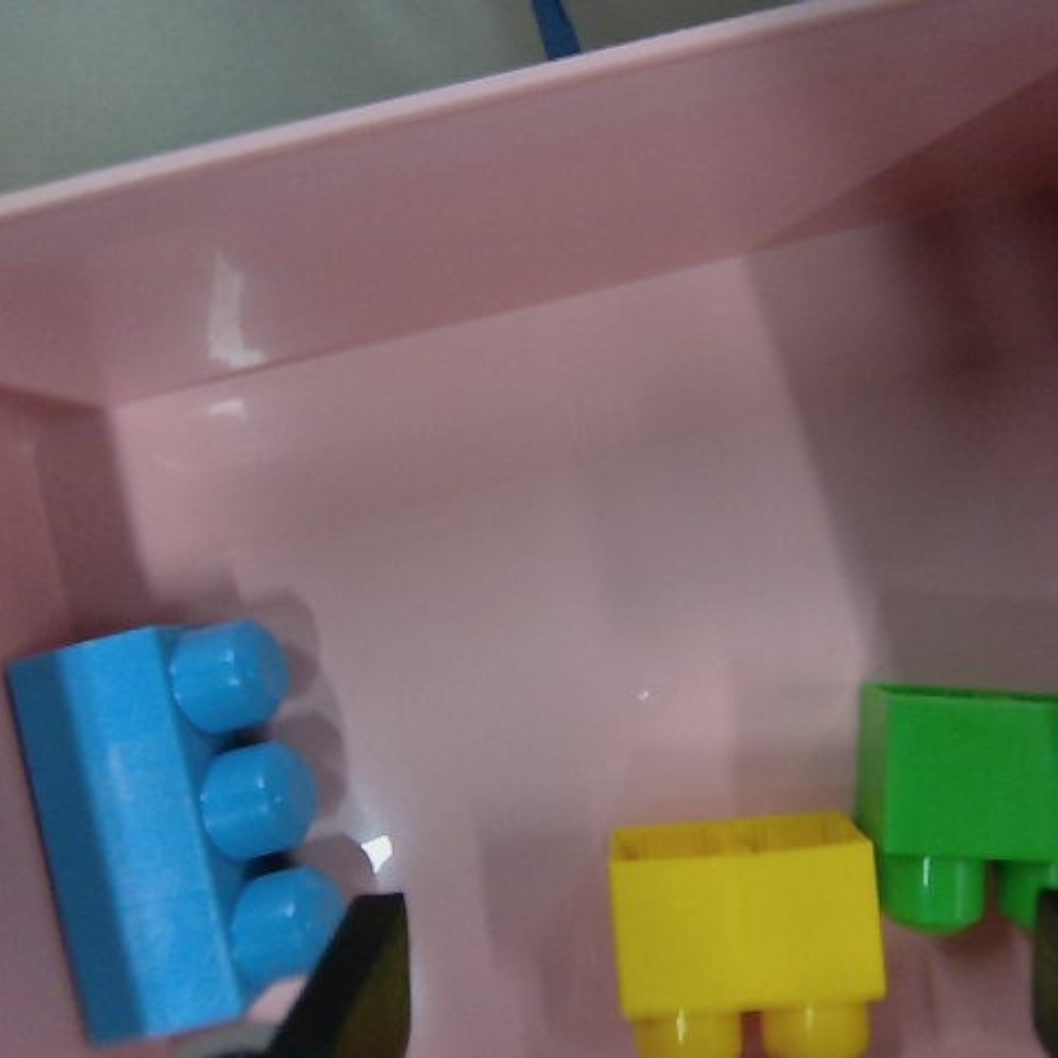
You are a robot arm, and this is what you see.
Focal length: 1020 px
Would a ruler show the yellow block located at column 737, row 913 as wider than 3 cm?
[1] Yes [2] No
[1] Yes
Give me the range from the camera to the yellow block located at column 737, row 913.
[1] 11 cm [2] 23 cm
[2] 23 cm
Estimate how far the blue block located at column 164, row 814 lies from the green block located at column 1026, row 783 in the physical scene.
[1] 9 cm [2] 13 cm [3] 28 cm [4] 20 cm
[4] 20 cm
